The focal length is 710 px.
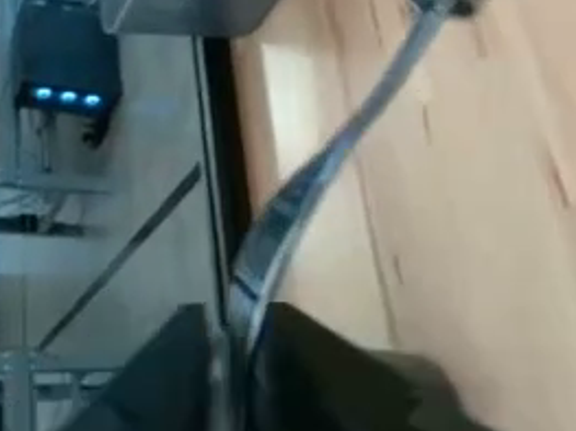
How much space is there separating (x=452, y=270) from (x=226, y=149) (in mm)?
180

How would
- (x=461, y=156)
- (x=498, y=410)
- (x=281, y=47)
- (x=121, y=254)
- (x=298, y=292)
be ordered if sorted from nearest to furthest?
(x=498, y=410) < (x=461, y=156) < (x=298, y=292) < (x=281, y=47) < (x=121, y=254)

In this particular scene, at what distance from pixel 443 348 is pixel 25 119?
3389mm

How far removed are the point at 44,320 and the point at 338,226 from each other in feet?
14.430

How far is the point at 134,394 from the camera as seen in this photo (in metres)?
0.072

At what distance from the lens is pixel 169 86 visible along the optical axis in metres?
2.749

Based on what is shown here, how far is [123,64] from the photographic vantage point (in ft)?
10.695

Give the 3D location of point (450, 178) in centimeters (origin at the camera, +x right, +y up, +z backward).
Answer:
(5.8, 1.4, -27.3)

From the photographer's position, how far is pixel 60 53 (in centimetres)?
311.0

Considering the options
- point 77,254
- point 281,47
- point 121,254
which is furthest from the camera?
point 77,254

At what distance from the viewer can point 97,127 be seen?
11.550 feet

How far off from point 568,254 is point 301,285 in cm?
14.9

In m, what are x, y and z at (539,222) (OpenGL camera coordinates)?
(0.077, -0.002, -0.239)

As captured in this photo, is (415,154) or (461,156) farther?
(415,154)

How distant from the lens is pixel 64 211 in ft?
12.889

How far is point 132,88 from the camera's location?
10.337 ft

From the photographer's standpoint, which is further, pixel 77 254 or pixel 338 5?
pixel 77 254

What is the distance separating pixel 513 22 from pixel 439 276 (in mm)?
92

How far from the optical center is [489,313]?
25.4 centimetres

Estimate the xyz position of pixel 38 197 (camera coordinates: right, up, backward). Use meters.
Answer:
(-1.301, 0.091, -3.549)

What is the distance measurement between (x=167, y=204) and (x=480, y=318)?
8.250 feet

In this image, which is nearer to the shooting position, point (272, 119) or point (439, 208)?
point (439, 208)

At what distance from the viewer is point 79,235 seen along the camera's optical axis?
3.828 meters
